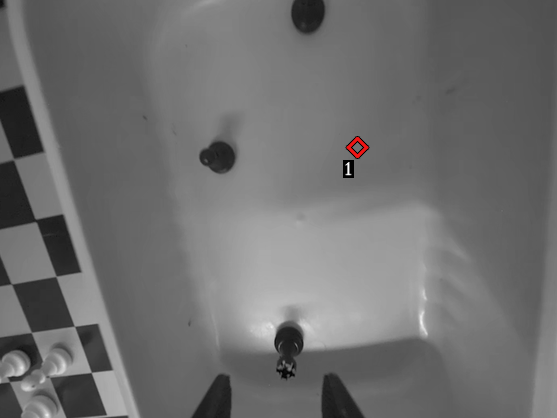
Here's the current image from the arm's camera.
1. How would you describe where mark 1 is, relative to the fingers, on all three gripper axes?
4.4 centimeters to the right, 6.2 centimeters up, 8.3 centimeters forward
